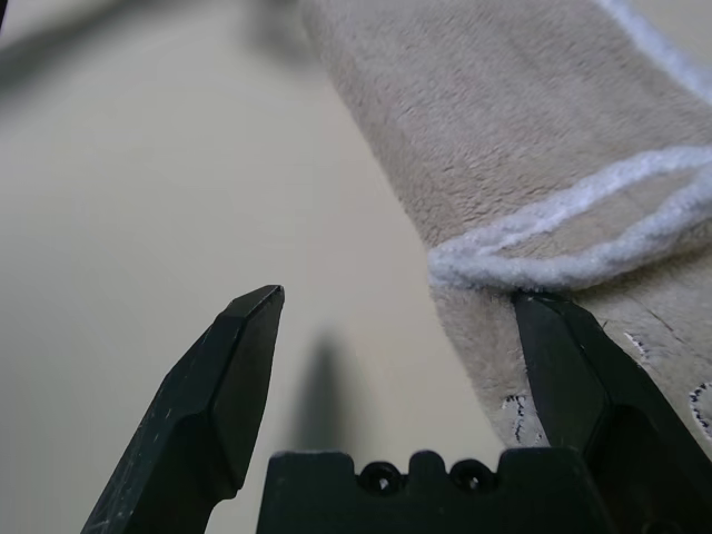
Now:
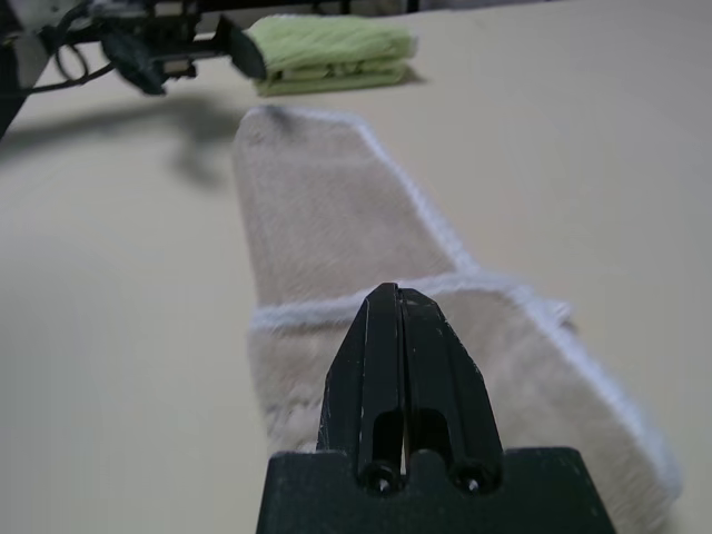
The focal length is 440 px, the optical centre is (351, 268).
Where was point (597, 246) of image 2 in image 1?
out of view
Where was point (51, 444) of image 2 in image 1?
hidden
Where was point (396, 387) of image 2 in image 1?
on the gripper
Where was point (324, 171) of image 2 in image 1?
[450, 12]
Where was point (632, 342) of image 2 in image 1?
out of view
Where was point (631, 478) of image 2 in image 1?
out of view
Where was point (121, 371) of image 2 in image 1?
hidden
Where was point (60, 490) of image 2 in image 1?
out of view
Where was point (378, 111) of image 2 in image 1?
out of view
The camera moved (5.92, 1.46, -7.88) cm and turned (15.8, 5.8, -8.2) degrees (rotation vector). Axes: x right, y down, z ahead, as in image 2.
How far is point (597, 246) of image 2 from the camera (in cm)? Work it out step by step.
Same point in image 1: out of view, so can't triangulate
Estimated depth ≈ 28.3 cm
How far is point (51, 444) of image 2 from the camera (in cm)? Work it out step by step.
Same point in image 1: hidden, so can't triangulate
Estimated depth ≈ 18.4 cm
